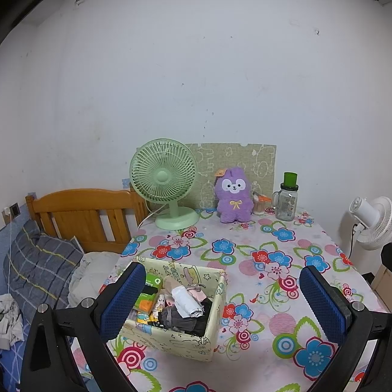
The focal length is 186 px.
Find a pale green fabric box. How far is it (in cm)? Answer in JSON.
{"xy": [189, 337], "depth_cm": 20.8}
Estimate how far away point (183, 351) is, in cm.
23.1
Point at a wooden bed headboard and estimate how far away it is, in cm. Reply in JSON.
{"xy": [84, 211], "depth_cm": 78.7}
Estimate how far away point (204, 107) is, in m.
0.667
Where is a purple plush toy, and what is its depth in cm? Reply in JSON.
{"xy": [233, 196], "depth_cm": 70.3}
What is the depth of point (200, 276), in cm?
35.1
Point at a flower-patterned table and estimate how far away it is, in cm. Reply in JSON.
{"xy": [279, 271], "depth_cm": 46.4}
